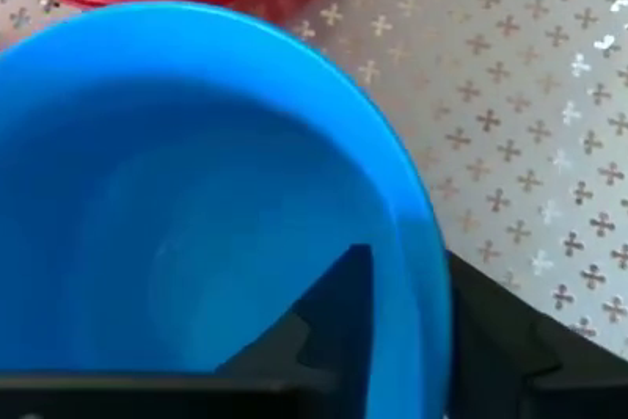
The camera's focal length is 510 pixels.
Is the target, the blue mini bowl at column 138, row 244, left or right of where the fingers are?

Left

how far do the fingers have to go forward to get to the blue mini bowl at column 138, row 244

20 mm

